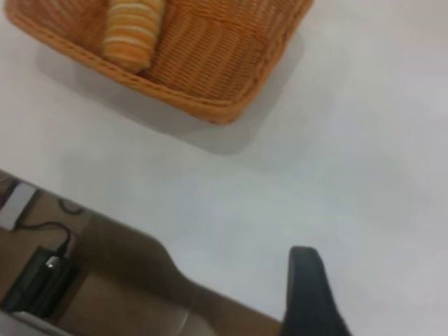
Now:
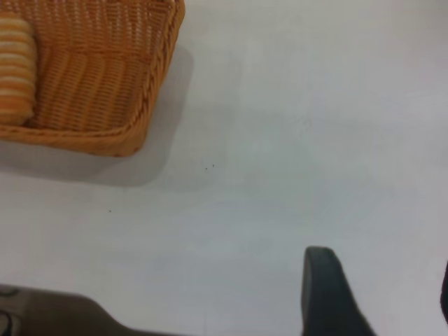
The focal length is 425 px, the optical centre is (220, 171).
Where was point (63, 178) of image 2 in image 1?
[161, 129]
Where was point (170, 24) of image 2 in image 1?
[296, 12]
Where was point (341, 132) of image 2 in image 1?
[432, 155]
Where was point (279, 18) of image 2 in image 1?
[402, 25]
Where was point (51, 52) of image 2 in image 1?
[176, 11]
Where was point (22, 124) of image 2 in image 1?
[138, 73]
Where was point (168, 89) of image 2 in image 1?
[273, 71]
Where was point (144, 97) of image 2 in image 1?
[255, 77]
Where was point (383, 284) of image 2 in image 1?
[431, 311]
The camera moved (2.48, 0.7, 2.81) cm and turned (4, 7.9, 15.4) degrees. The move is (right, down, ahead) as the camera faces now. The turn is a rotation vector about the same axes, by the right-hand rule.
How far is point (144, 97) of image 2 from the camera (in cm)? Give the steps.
Match in image 1: (255, 77)
Lens distortion: small
With the camera's turn undone = (255, 77) rotated by (-4, -7.9, -15.4) degrees = (175, 109)
Parallax in x = 175 - 144 = 31 px
Pixels from centre = 175 - 220 = -45 px
Depth = (focal length × move right - pixels from centre × move ahead) / parallax = (425 × 2.48 - (-45) × 2.81) / 31 = (1054 - (-126.45)) / 31 = 1180.45 / 31 = 38.1 cm
